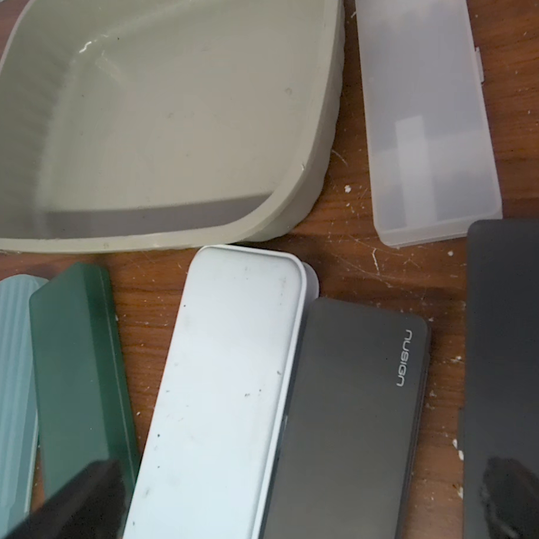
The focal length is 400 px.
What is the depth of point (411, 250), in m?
0.245
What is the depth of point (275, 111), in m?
0.311
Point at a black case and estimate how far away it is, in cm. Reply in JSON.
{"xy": [348, 437], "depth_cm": 20.8}
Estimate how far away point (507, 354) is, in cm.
18.9
